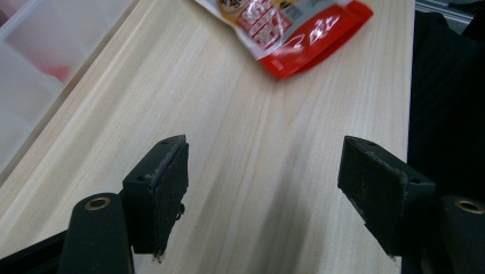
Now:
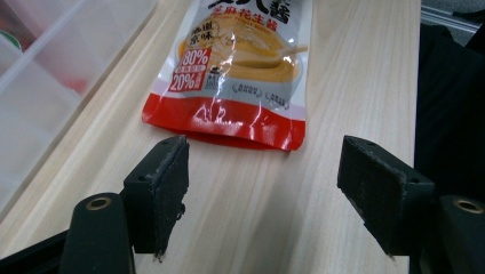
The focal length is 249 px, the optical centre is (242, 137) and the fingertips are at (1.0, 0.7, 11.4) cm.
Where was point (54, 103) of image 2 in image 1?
[33, 90]
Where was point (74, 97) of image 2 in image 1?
[56, 84]
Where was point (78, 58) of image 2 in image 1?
[58, 43]
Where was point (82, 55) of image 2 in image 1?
[63, 39]
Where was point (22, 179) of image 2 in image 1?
[1, 170]
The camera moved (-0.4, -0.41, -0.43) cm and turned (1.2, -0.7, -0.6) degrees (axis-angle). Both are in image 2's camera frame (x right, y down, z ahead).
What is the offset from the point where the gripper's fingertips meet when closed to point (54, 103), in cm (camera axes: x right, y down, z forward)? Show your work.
Same point in image 1: (33, 90)
Lens distortion: small
Without the rotation = (33, 90) rotated by (-1.2, 0.7, 0.6) degrees = (39, 94)
Disparity in x = 39 − 54 = -15 px
Pixels from centre = 39 − 242 = -203 px
Depth = (focal length × move right − pixels from centre × move ahead) ÷ disparity = (249 × (-0.4) − (-203) × (-0.43)) ÷ (-15) = (-99.6 − 87.29) ÷ (-15) = -186.89 ÷ (-15) = 12.5 cm
Right of the camera ≈ -9.6 cm
Down from the camera ≈ -1.7 cm
From the fingertips = (right, down, depth) − fingertips = (-9.6, -1.7, 12.5) − (1.0, 0.7, 11.4) = (-10.6, -2.4, 1.1) cm
Is that point where the fingertips would close? no
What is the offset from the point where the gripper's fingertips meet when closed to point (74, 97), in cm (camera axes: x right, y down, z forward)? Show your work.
Same point in image 1: (56, 84)
Lens distortion: small
Without the rotation = (56, 84) rotated by (-1.2, 0.7, 0.6) degrees = (62, 88)
Disparity in x = 62 − 74 = -12 px
Pixels from centre = 62 − 242 = -180 px
Depth = (focal length × move right − pixels from centre × move ahead) ÷ disparity = (249 × (-0.4) − (-180) × (-0.43)) ÷ (-12) = (-99.6 − 77.4) ÷ (-12) = -177 ÷ (-12) = 14.8 cm
Right of the camera = (x − centre x) × depth ÷ focal length = (74 − 242) × 14.8 ÷ 249 = -10.0 cm
Down from the camera = (y − centre y) × depth ÷ focal length = (97 − 137) × 14.8 ÷ 249 = -2.4 cm
From the fingertips = (right, down, depth) − fingertips = (-10.0, -2.4, 14.8) − (1.0, 0.7, 11.4) = (-11.0, -3.1, 3.4) cm
Is that point where the fingertips would close? no
